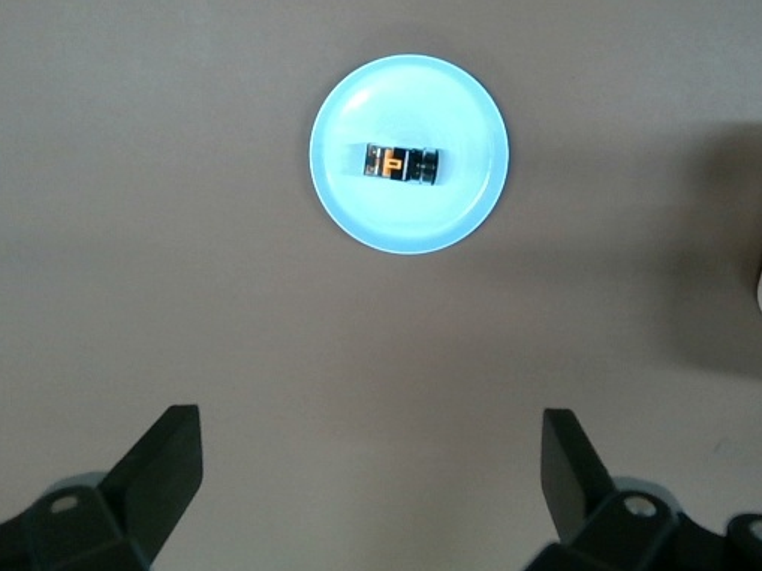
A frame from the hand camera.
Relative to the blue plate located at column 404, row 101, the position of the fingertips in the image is lower.
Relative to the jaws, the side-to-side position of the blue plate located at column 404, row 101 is 0.7cm right.
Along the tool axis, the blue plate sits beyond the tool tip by 39.6cm.
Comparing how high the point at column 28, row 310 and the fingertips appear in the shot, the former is higher.
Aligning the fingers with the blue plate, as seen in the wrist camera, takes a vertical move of 14.0cm up.
